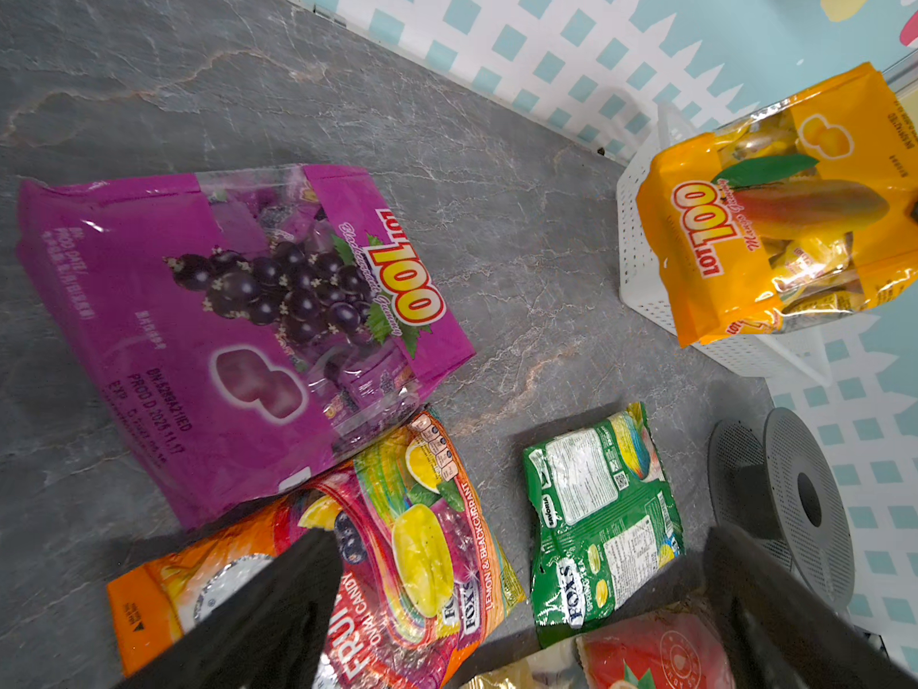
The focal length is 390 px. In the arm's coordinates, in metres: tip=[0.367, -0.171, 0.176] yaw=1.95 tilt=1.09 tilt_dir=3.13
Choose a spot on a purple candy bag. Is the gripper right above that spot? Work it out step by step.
Purple candy bag: pixel (228, 334)
Spot straight below the gripper: (354, 553)
Gap right in the image ≈ -0.078 m
Gap up in the image ≈ 0.077 m
Image right, in the arm's axes = (cos(yaw), sin(yaw)) = (cos(1.95), sin(1.95)) = (-0.370, 0.929)
Image up, in the arm's axes = (-sin(yaw), cos(yaw)) = (-0.929, -0.370)
Move = gap right * image right + gap up * image up = -0.078 * (-0.370, 0.929) + 0.077 * (-0.929, -0.370) = (-0.043, -0.101) m
Goal = tip + move = (0.367, -0.171) + (-0.043, -0.101) = (0.324, -0.272) m
Distance to move = sqrt((-0.043)^2 + (-0.101)^2) = 0.110 m
Lined up (within 0.02 m)? 0.110 >= 0.02, so no
